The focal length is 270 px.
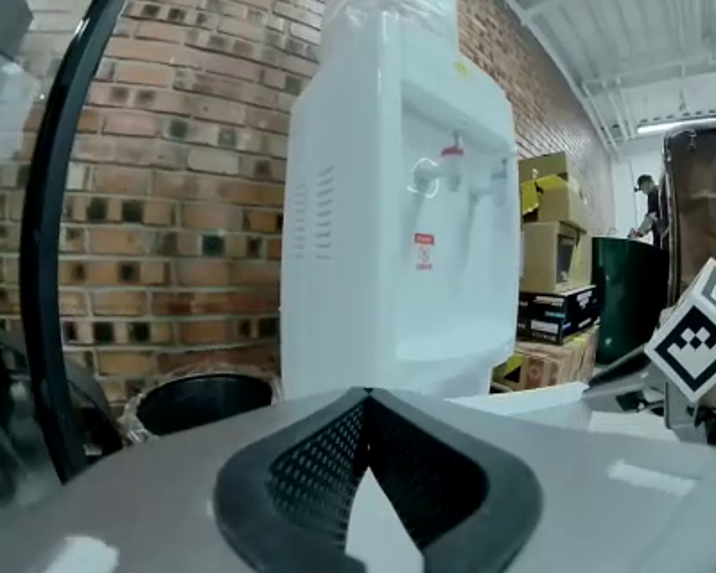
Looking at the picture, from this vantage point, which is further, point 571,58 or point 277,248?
point 571,58

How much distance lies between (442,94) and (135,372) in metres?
0.709

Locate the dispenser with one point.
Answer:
(401, 230)

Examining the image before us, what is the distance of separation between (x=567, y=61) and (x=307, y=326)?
13.820 feet

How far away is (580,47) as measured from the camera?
6.117ft

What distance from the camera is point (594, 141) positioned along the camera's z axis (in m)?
2.682

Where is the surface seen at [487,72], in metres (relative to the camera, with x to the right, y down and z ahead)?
(0.659, -1.068, 1.036)

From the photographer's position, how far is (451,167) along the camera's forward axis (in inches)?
10.31

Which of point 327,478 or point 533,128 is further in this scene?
point 533,128

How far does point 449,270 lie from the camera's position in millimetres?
336

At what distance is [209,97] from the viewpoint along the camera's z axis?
1.516 feet

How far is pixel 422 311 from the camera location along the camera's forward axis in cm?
31.3

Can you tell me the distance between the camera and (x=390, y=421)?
9.6 centimetres

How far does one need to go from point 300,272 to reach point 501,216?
31.8 cm

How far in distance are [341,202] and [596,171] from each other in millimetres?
4156

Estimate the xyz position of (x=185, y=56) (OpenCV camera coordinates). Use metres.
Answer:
(-0.389, -0.496, 0.412)

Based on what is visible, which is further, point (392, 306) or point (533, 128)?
point (533, 128)

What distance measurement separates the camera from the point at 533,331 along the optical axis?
0.807 m
